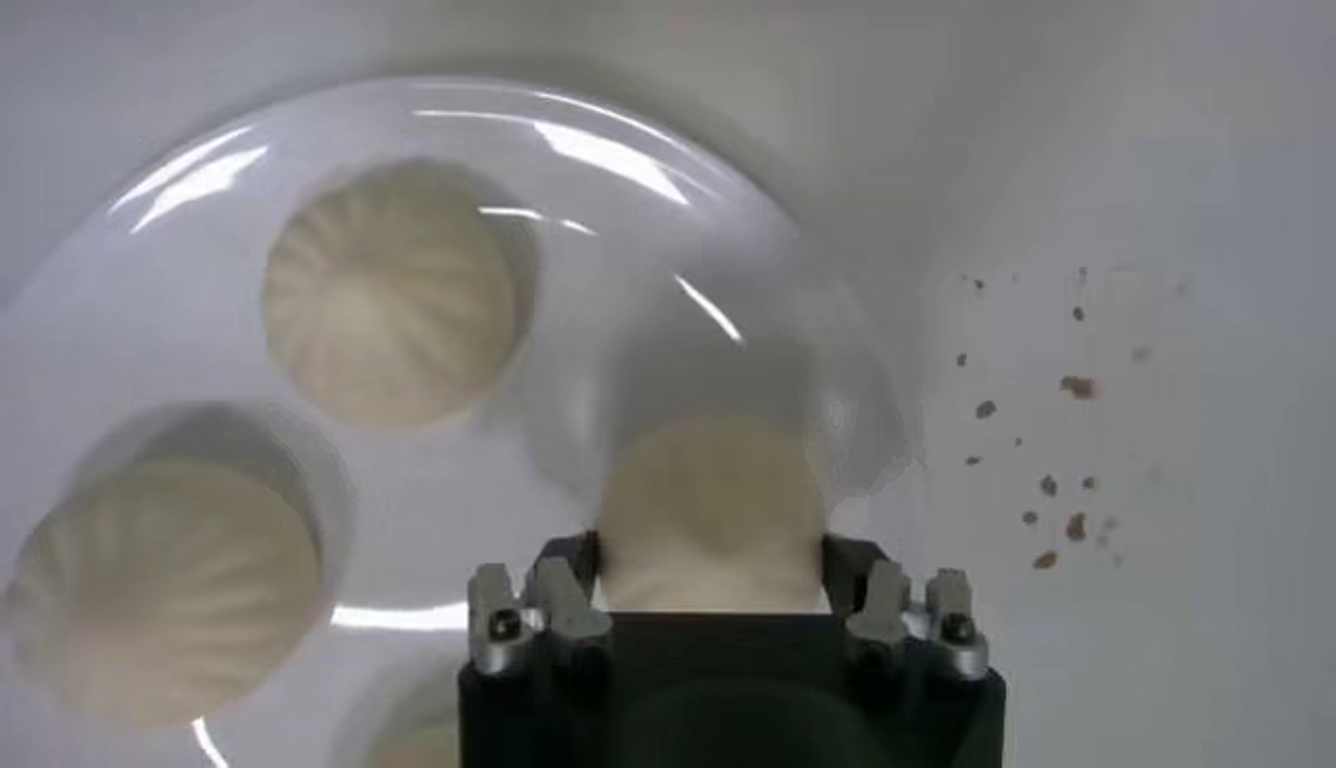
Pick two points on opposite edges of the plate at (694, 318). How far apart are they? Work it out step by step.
Actual size ≈ 17.5 cm
Edges: (241, 120), (463, 597)
Size in pixels = √((463 − 241)² + (597 − 120)²) = 526 px
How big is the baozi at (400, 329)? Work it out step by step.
Actual size ≈ 7.9 cm
Edges: (328, 192), (445, 414)
Size in pixels = √((445 − 328)² + (414 − 192)²) = 251 px
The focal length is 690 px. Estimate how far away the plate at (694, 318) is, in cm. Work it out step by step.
Distance from the camera = focal length × actual size / size in pixels = 690 × 17.5 / 526 = 23.0 cm
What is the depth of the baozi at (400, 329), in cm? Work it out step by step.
Distance from the camera = focal length × actual size / size in pixels = 690 × 7.9 / 251 = 21.7 cm
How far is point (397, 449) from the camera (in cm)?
24.4
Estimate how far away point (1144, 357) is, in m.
0.279
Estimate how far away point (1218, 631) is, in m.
0.277
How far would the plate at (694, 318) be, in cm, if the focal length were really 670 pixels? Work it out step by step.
Distance from the camera = focal length × actual size / size in pixels = 670 × 17.5 / 526 = 22.3 cm
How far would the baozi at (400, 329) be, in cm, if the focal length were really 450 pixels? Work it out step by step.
Distance from the camera = focal length × actual size / size in pixels = 450 × 7.9 / 251 = 14.2 cm
